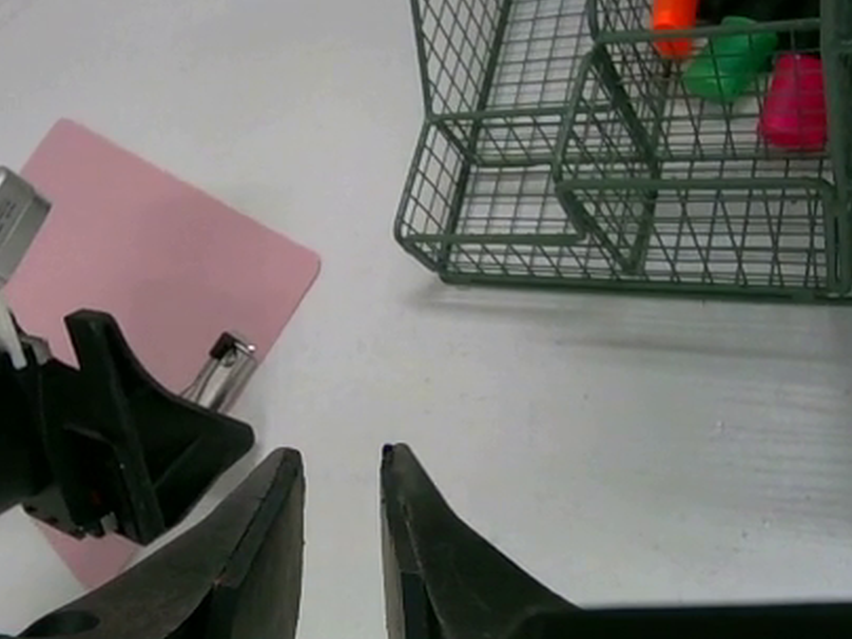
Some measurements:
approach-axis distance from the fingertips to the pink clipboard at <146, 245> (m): 0.31
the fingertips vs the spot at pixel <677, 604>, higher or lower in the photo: higher
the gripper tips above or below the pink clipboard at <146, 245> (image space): below
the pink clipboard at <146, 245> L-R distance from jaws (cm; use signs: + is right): -13
